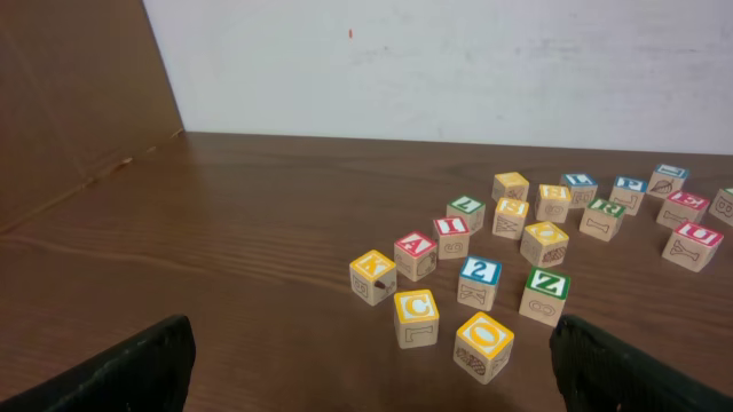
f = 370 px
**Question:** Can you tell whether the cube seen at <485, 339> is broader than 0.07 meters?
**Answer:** nope

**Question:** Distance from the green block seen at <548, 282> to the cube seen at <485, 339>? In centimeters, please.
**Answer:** About 8.1 centimeters apart.

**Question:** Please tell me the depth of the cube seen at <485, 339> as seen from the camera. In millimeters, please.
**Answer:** 252 millimeters or so.

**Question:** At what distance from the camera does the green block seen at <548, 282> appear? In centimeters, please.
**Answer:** Roughly 29.3 centimeters from the viewpoint.

